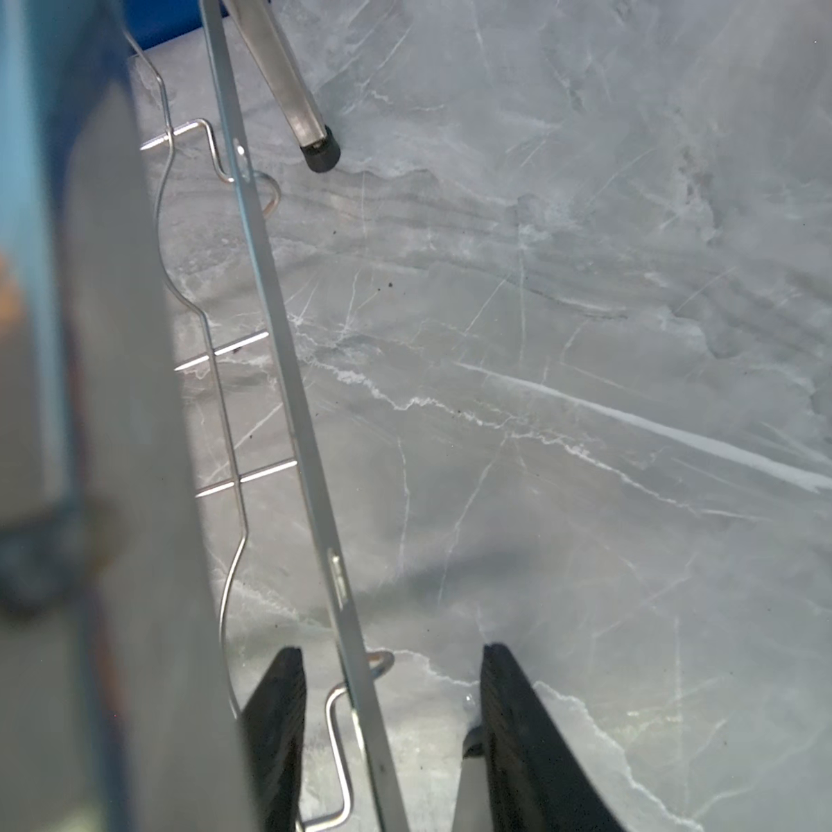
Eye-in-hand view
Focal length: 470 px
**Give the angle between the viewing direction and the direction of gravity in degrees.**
14

